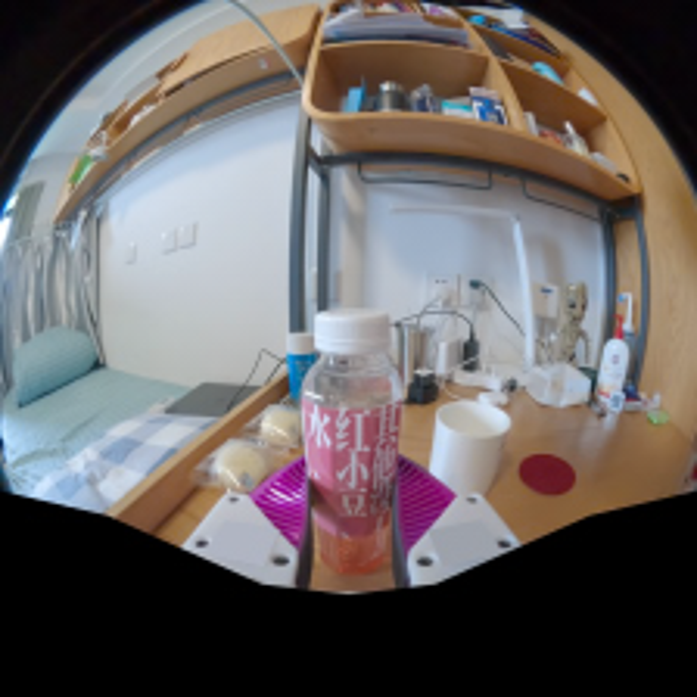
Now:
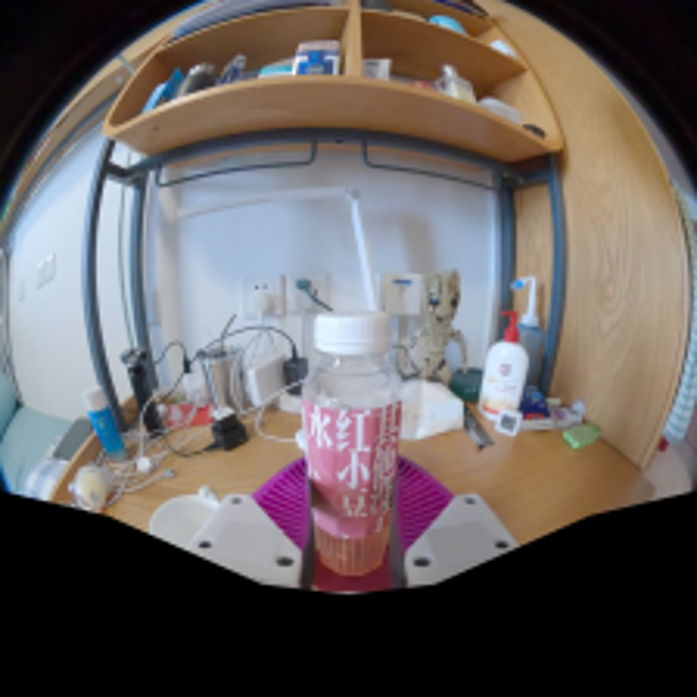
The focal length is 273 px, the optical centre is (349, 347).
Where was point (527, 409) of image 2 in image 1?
[627, 393]
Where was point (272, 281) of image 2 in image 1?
[450, 278]
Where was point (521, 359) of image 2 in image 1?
[625, 353]
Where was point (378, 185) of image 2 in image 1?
[524, 211]
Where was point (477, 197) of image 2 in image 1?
[589, 227]
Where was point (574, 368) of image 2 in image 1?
[654, 367]
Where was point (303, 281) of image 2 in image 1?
[475, 281]
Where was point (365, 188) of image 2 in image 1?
[516, 212]
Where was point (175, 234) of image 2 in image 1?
[363, 227]
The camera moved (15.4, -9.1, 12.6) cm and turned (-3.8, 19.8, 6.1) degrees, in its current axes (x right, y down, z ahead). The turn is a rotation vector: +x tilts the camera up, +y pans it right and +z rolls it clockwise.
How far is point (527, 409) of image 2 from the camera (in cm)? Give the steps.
In image 1: (627, 393)
Lens distortion: too large to triangulate
Depth ≈ 39.7 cm
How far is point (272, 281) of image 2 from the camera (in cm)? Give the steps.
In image 1: (450, 278)
Lens distortion: too large to triangulate
Depth ≈ 50.6 cm
